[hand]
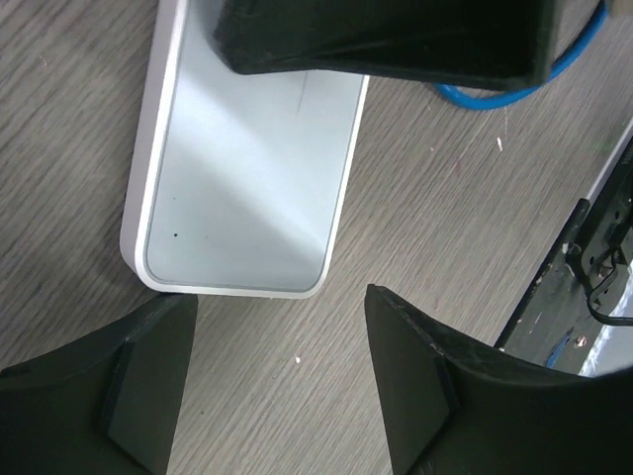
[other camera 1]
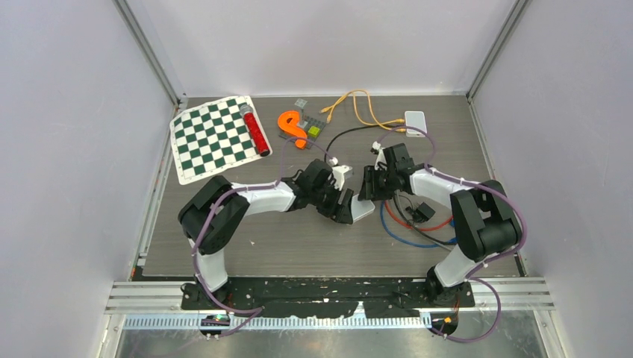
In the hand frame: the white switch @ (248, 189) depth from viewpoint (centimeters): 13.2
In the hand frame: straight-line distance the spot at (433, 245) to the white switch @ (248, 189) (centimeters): 12.3
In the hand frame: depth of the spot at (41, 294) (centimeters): 12.3
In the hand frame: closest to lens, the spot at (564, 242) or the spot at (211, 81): spot at (211, 81)
